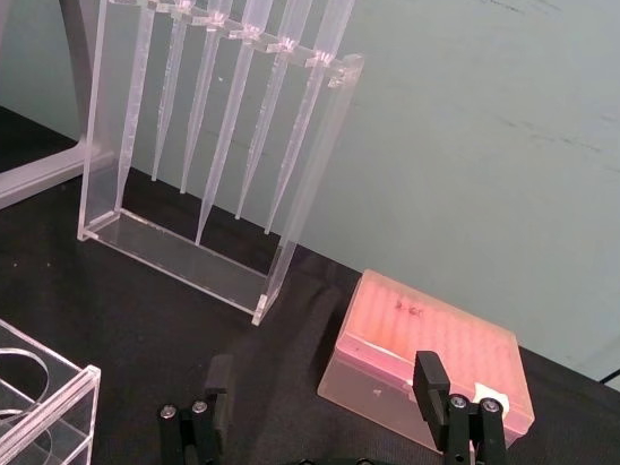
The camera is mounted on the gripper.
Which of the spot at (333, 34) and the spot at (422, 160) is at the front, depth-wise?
spot at (333, 34)

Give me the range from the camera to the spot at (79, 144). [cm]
42.4

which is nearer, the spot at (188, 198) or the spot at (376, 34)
spot at (188, 198)

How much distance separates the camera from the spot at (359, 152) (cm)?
68.0

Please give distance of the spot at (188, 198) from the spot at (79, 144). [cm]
11.9

